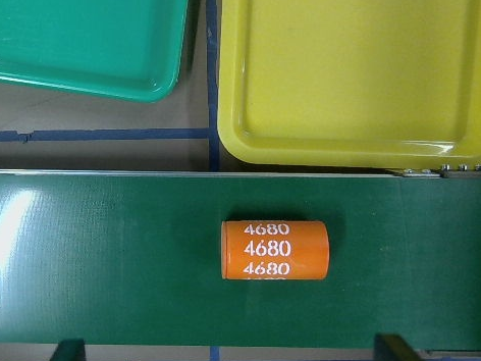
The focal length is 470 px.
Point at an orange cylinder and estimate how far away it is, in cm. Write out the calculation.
Position in the image: (261, 250)
Edge pixels: (222, 249), (328, 249)
Size in the image = 328 - 222 = 106 px
Actual size: about 8.3 cm
Distance = focal length * actual size / size in the image = 470 * 8.3 / 106 = 36.8 cm
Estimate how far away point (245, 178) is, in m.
0.391
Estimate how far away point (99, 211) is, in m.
0.394
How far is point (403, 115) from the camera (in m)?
0.449
